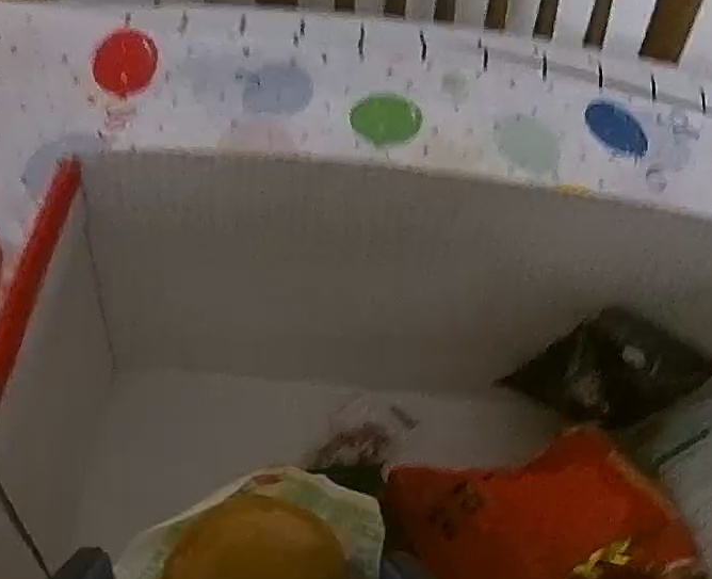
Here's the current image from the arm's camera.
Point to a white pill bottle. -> There isn't a white pill bottle in this view.
